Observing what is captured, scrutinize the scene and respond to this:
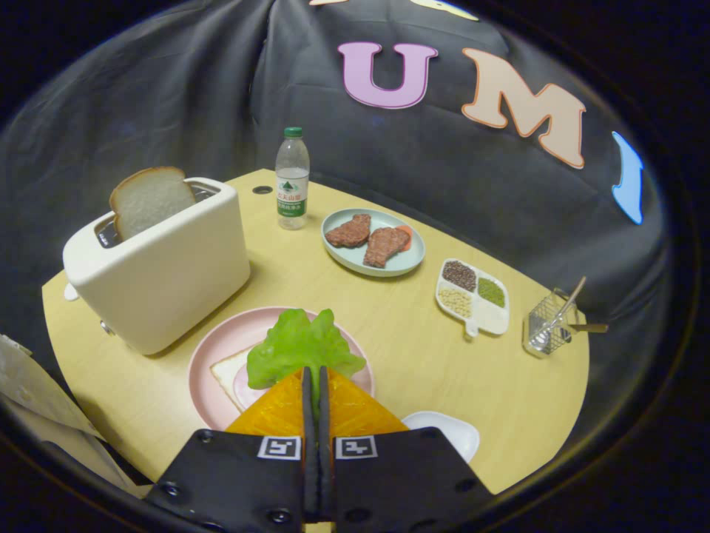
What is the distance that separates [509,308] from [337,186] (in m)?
0.608

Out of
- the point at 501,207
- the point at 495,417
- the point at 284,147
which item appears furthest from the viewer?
the point at 501,207

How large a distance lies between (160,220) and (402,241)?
1.302 ft

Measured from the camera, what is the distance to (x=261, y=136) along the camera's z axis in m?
0.659

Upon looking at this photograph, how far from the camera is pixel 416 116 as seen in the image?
1.568 feet

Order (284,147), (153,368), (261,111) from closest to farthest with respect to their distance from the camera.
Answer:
(153,368), (284,147), (261,111)

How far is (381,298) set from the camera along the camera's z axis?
377 millimetres

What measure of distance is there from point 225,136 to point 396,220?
2.033 ft

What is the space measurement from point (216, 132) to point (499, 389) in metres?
1.003

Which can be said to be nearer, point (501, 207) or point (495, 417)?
point (495, 417)

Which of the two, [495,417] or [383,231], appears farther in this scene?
[383,231]

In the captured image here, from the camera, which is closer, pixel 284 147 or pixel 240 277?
pixel 240 277

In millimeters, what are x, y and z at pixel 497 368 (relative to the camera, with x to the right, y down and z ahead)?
(240, 182, 311)

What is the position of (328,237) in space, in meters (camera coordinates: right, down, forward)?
(-0.046, -0.059, 0.432)

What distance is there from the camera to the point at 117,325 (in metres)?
0.144

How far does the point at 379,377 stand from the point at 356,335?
74mm

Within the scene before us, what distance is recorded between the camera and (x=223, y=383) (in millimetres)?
194

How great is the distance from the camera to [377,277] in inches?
16.05

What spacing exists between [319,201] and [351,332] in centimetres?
39.0

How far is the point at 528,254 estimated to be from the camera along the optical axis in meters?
0.548

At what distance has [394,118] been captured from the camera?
50.7cm

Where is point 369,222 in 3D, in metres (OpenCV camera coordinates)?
(0.031, -0.105, 0.496)

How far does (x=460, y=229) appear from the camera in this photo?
2.043 ft
